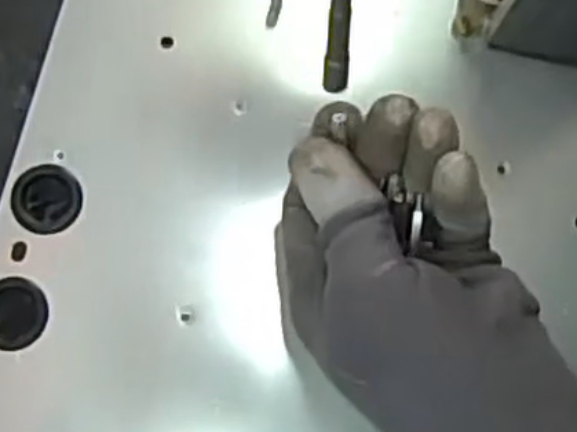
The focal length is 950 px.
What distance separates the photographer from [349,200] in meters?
0.329

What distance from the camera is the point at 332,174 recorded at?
330 millimetres

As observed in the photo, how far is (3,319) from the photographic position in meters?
0.387

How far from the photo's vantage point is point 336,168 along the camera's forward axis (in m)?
0.330

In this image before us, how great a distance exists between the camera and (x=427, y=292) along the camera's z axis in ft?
1.030

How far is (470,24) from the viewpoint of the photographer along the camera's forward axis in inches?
16.51

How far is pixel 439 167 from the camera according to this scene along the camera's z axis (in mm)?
317
